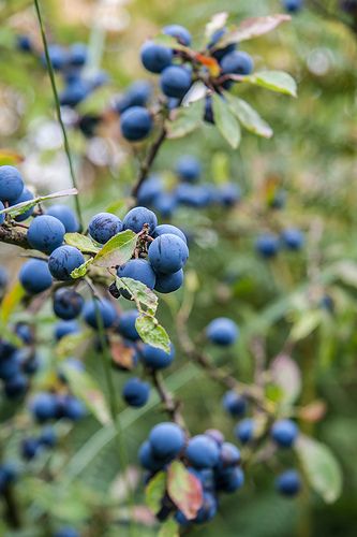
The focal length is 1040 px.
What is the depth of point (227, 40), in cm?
39.1
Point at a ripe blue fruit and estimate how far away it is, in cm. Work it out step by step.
Position in the image: (168, 254)
Endpoints: (157, 271), (178, 236)
Apparent size = √((178 - 157)² + (271 - 236)²) = 41 px
Real size ≈ 1.2 cm
Distance from the camera = focal length × real size / apparent size = 1040 × 1.2 / 41 = 30.4 cm
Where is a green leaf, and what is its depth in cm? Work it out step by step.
Position in the image: (252, 29)
Endpoints: (214, 47), (288, 15)
Apparent size = √((288 - 214)² + (47 - 15)²) = 81 px
Real size ≈ 3.0 cm
Distance from the camera = focal length × real size / apparent size = 1040 × 3.0 / 81 = 38.5 cm
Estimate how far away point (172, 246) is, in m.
0.298
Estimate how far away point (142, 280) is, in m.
0.302
